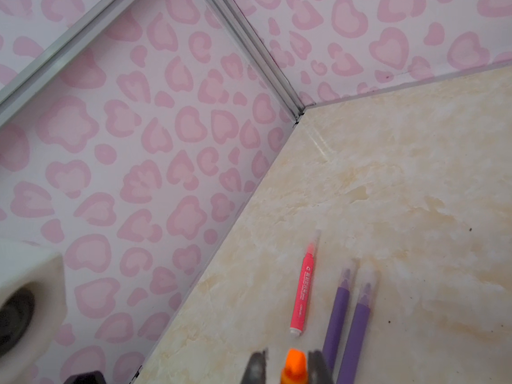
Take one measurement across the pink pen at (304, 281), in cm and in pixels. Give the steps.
Real size: about 13.6 cm
Edge pixels: (295, 336), (313, 237)
Size in the image = sqrt((313 - 295)^2 + (336 - 237)^2) = 101 px
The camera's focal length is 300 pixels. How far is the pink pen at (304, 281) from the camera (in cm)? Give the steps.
Distance from the camera = focal length * real size / size in the image = 300 * 13.6 / 101 = 40.4 cm
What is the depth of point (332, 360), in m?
0.318
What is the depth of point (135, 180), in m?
0.585
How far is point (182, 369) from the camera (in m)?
0.462
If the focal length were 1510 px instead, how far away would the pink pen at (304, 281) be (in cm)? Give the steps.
Distance from the camera = focal length * real size / size in the image = 1510 * 13.6 / 101 = 203.3 cm
